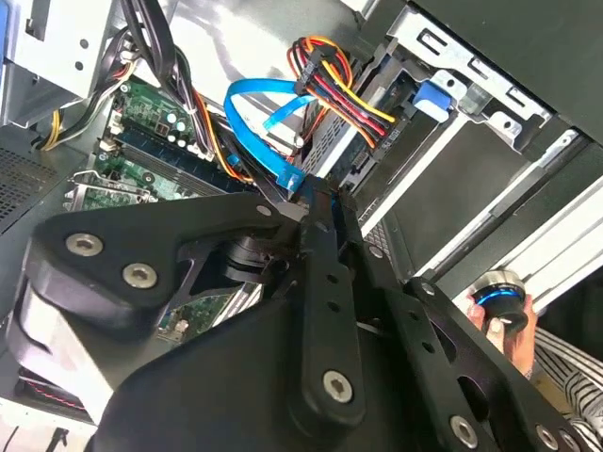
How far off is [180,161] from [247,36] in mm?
116

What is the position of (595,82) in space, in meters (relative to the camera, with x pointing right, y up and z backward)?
(0.118, 0.056, -0.147)

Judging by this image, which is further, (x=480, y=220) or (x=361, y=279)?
(x=480, y=220)

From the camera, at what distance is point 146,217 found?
8.5 cm

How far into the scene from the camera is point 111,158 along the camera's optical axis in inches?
13.45

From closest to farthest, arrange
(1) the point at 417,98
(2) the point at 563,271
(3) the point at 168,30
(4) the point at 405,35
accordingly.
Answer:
(4) the point at 405,35
(1) the point at 417,98
(3) the point at 168,30
(2) the point at 563,271

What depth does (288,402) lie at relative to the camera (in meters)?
0.063

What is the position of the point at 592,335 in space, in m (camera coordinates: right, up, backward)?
(0.530, -0.202, -0.669)

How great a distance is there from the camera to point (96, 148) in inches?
13.44

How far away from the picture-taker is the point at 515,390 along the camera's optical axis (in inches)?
3.41

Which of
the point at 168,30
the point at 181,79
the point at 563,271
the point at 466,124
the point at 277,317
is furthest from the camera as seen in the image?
the point at 563,271

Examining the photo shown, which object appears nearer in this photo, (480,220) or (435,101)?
(435,101)

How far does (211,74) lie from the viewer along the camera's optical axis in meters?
0.316

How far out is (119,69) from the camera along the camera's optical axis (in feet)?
0.907

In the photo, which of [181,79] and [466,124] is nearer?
[181,79]

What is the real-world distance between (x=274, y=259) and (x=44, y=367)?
0.196 ft

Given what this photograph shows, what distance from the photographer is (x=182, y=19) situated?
29.2 centimetres

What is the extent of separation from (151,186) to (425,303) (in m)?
0.313

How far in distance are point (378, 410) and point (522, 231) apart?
15.7cm

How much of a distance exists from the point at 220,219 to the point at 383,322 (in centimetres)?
5.0

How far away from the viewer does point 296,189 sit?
0.151 meters

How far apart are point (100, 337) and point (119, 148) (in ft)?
0.975

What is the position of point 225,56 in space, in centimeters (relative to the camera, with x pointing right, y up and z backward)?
(-6.1, 13.9, -30.8)
